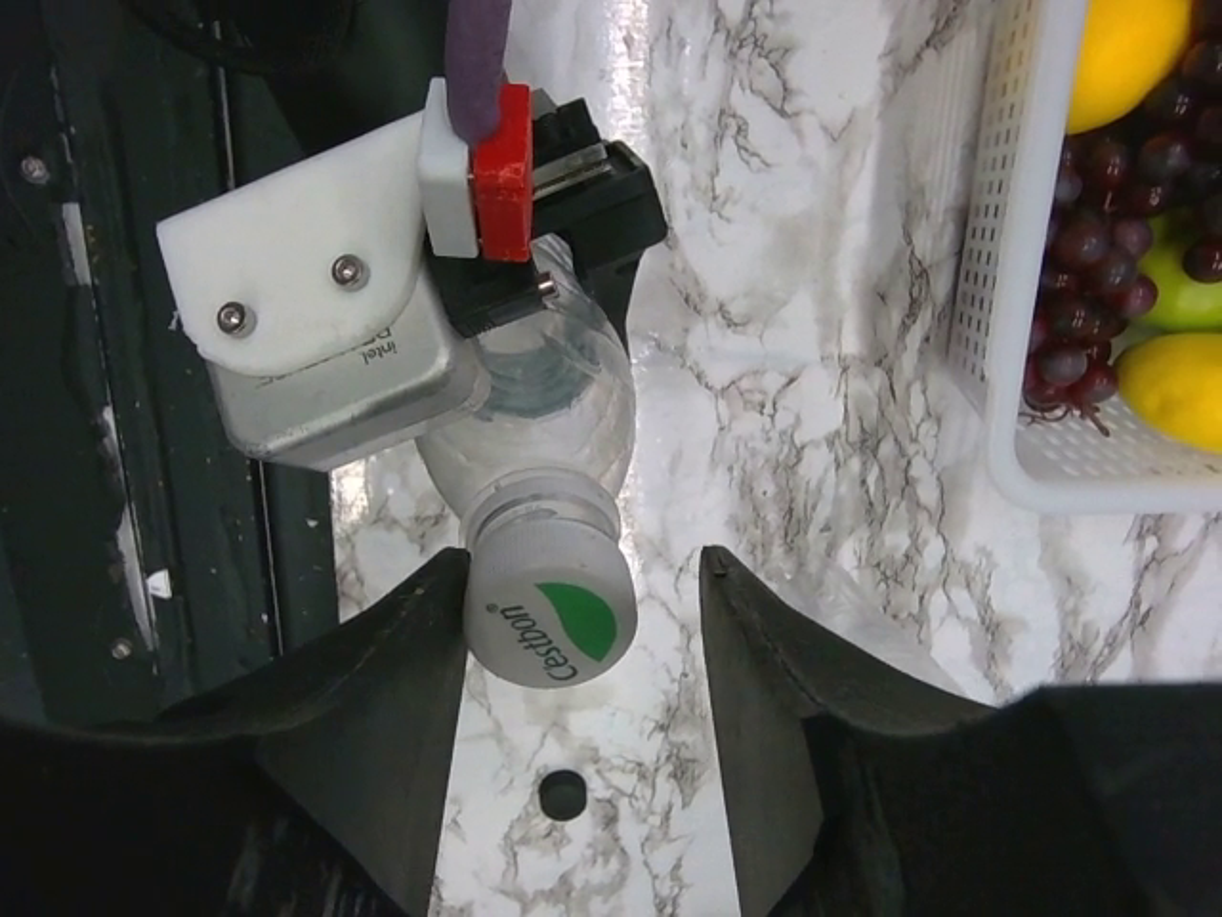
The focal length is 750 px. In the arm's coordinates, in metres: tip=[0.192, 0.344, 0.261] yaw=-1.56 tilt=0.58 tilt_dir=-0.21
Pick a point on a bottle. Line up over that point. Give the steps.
Bottle: pixel (531, 467)
Going straight down, the gripper lands at: (585, 561)
Offset right in the picture ≈ -0.010 m
Offset up in the picture ≈ 0.017 m
Picture right, in the arm's axes = (cos(yaw), sin(yaw)) = (cos(-1.56), sin(-1.56)) = (0.011, -1.000)
Picture up, in the arm's axes = (-sin(yaw), cos(yaw)) = (1.000, 0.011)
Move = offset right · picture right + offset up · picture up = -0.010 · (0.011, -1.000) + 0.017 · (1.000, 0.011) = (0.017, 0.010) m
New position = tip + move = (0.192, 0.344) + (0.017, 0.010) = (0.209, 0.354) m
Distance to move = √(0.017² + 0.010²) = 0.01972 m
Lined up to begin with (within 0.02 m)? 0.01972 < 0.02, so yes
